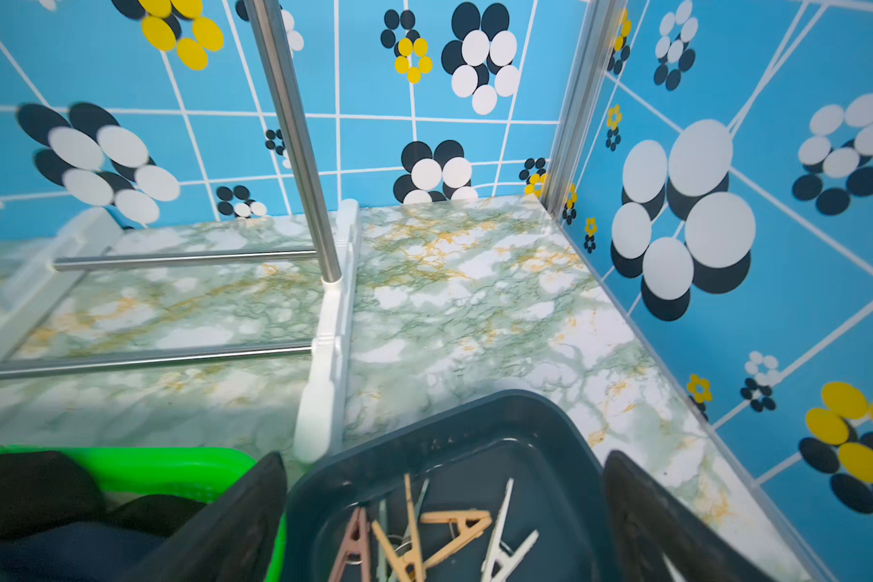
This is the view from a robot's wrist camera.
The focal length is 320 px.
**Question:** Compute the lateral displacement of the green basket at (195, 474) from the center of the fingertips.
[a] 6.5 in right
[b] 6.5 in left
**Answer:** [b] 6.5 in left

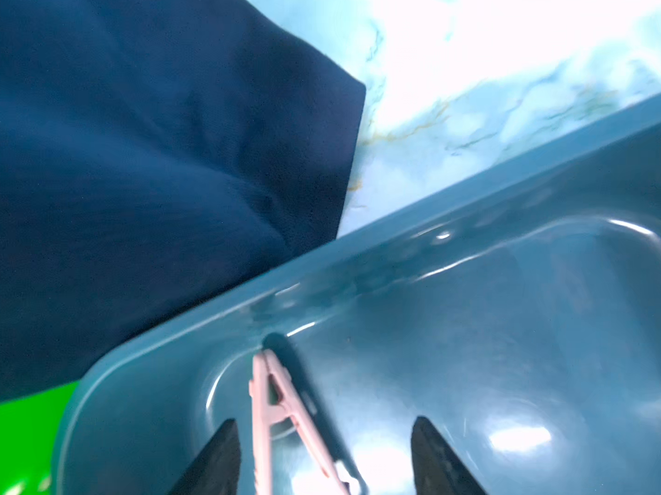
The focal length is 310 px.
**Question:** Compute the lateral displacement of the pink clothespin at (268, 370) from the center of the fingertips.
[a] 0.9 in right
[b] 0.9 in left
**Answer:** [b] 0.9 in left

